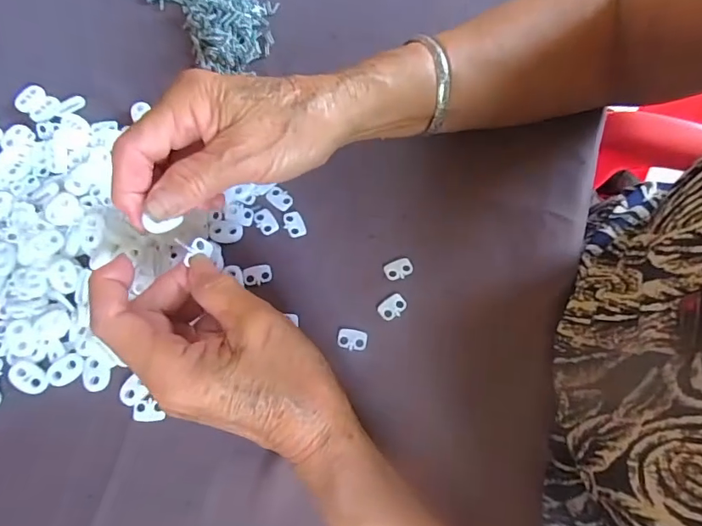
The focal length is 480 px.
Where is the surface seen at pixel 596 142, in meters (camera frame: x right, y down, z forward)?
(0.183, -0.090, 0.354)

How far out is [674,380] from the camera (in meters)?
0.20

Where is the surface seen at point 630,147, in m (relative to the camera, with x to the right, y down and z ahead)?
(0.237, -0.098, 0.404)

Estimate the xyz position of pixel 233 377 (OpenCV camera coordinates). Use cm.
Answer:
(-5.2, 5.2, 21.4)

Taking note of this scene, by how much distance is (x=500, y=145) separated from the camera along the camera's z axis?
1.126 feet

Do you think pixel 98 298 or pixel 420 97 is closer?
pixel 98 298

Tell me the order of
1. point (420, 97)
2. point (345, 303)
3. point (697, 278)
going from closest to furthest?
point (697, 278), point (420, 97), point (345, 303)

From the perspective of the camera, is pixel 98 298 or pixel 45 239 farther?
pixel 45 239

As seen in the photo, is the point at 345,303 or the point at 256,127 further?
the point at 345,303

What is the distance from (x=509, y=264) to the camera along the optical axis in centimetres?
32.7

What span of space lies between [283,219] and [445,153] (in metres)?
0.12

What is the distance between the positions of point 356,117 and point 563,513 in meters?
0.28

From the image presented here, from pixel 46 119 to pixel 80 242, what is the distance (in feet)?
0.35

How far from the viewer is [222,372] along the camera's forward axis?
0.21 m

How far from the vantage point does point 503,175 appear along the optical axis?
0.34 m

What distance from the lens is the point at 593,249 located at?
0.34 m

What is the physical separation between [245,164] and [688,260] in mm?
215

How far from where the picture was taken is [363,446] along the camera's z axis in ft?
0.74

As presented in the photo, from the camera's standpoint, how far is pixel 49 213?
307 millimetres

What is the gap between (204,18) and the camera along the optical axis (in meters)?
0.37

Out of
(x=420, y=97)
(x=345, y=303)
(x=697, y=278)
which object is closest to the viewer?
(x=697, y=278)

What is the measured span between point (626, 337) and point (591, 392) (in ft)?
0.12

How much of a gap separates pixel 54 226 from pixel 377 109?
0.22 metres
